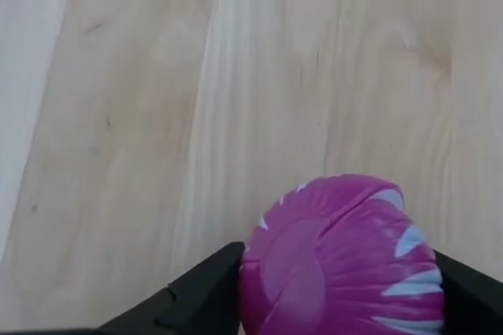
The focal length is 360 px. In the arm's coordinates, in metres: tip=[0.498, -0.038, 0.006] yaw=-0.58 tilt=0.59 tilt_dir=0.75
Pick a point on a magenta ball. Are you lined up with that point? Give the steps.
Magenta ball: at (343, 297)
Spot straight below the gripper: (331, 262)
Gap right in the image ≈ -0.005 m, after correcting for the viewing angle (in raw pixels, the point is right of the landing spot)
Gap up in the image ≈ -0.008 m
Image right, in the arm's axes = (cos(yaw), sin(yaw)) = (cos(-0.58), sin(-0.58)) = (0.836, -0.548)
Image up, in the arm's axes = (-sin(yaw), cos(yaw)) = (0.548, 0.836)
Move = gap right × image right + gap up × image up = -0.005 × (0.836, -0.548) + (-0.008) × (0.548, 0.836) = (-0.009, -0.004) m
New position = tip + move = (0.498, -0.038) + (-0.009, -0.004) = (0.489, -0.042) m
Length of the move = √((-0.009)² + (-0.004)²) = 0.010 m
Lined up (within 0.02 m)? 0.010 < 0.02, so yes
